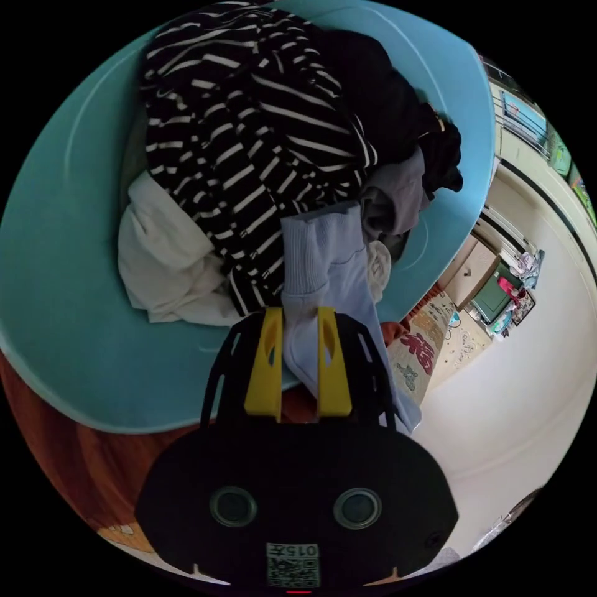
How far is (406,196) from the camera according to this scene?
0.574ft

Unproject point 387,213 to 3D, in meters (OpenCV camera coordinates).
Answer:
(0.118, -0.123, 0.200)

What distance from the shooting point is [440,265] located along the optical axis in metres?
0.372

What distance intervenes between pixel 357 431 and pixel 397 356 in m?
0.402

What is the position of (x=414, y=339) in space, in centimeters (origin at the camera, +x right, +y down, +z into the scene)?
(34.6, 10.7, 45.7)

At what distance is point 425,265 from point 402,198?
1.040 ft

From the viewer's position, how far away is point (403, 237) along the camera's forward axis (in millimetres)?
421

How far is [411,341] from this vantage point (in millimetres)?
443

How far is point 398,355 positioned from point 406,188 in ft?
1.193

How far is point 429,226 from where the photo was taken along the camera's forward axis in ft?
1.229

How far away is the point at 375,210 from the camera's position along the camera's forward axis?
0.203m

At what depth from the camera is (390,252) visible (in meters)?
0.449

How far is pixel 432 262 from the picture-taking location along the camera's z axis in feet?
1.273

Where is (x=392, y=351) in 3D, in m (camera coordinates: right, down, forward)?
(0.228, 0.114, 0.386)

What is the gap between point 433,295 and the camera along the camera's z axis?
3.261 feet
